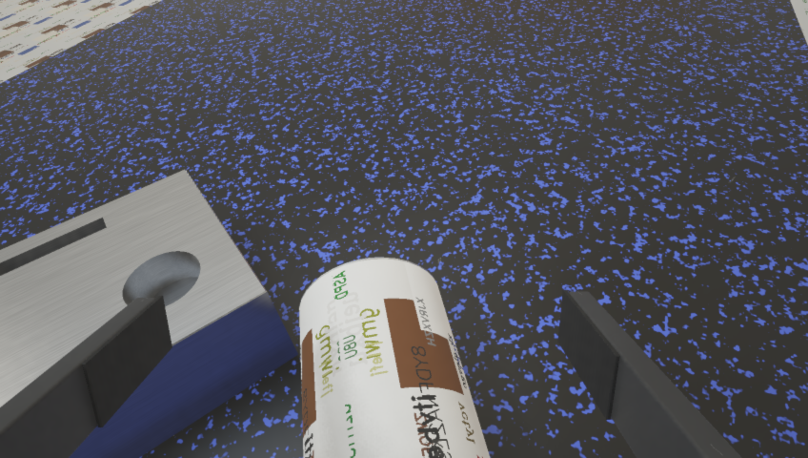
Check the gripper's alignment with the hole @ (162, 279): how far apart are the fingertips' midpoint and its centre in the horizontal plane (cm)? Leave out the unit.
13
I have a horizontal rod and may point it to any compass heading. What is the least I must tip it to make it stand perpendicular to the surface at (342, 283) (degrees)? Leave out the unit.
74
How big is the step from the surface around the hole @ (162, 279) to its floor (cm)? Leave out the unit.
2
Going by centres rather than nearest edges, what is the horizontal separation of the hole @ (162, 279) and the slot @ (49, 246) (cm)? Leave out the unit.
7
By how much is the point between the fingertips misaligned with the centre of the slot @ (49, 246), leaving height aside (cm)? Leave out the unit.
20
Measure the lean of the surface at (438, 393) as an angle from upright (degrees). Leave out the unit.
56
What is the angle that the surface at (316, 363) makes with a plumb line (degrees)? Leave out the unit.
47
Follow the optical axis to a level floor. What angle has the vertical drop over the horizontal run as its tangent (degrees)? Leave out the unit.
45
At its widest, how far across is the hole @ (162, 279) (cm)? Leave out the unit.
4
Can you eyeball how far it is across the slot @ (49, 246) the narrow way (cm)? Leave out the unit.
1
